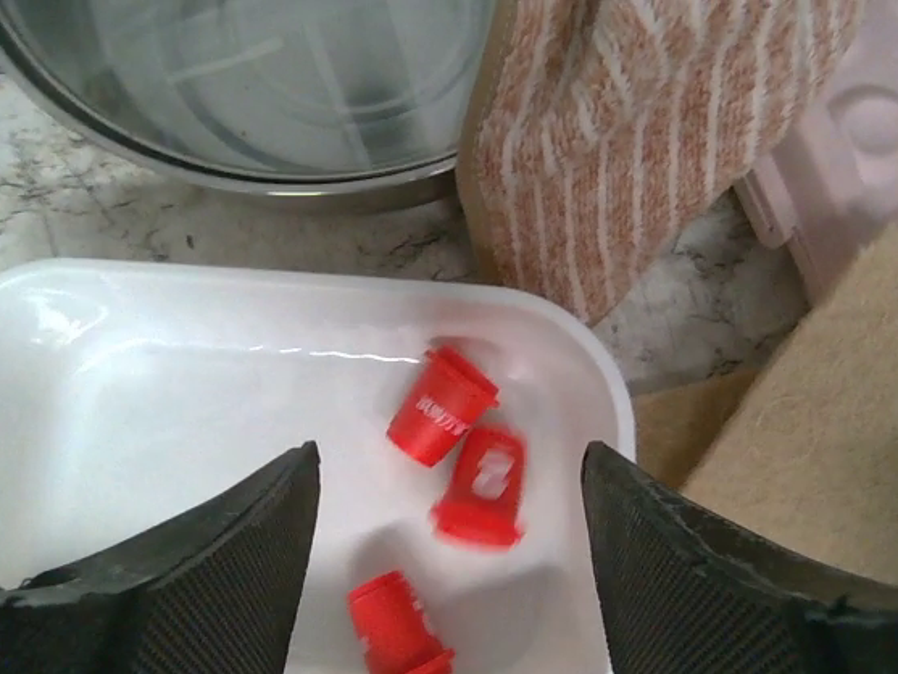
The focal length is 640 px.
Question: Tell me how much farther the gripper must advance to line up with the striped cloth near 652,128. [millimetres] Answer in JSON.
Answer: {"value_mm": 127}

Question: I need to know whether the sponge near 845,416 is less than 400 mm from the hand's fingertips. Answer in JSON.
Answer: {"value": true}

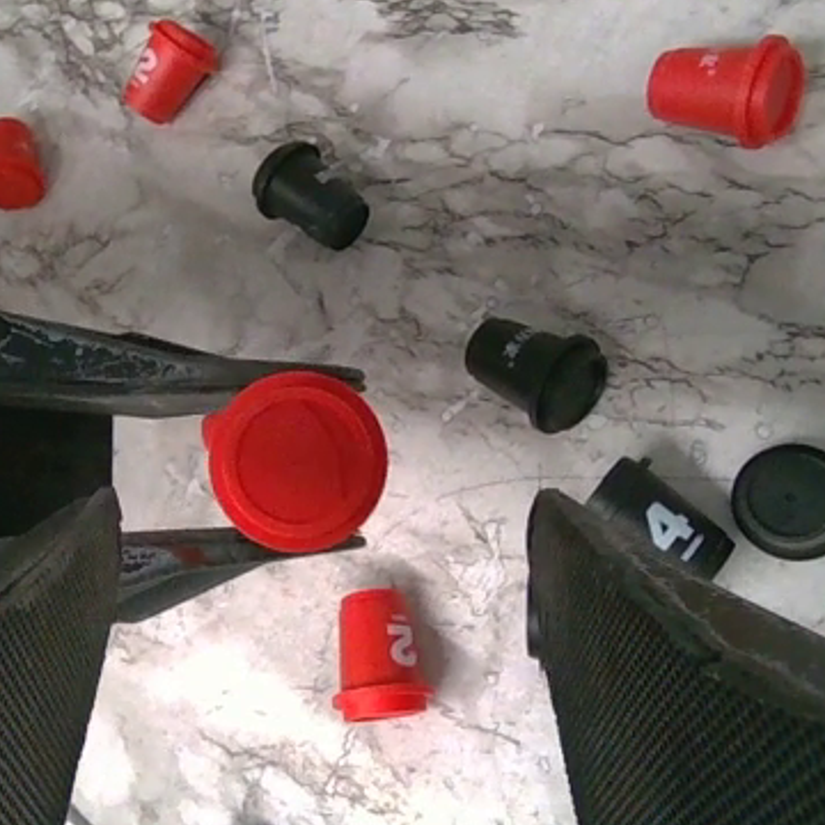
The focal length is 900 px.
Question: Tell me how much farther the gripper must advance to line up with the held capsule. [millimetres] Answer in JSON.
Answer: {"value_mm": 26}

